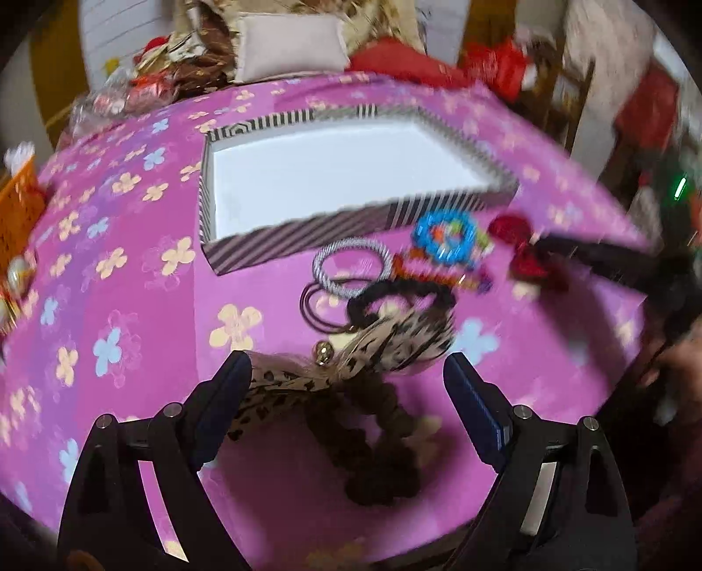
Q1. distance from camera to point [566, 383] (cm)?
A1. Looks like 15.9 cm.

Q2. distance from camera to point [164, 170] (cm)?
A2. Maybe 28.4 cm.

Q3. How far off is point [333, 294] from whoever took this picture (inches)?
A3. Roughly 7.5 in from the viewpoint.

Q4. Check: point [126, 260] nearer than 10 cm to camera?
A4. no

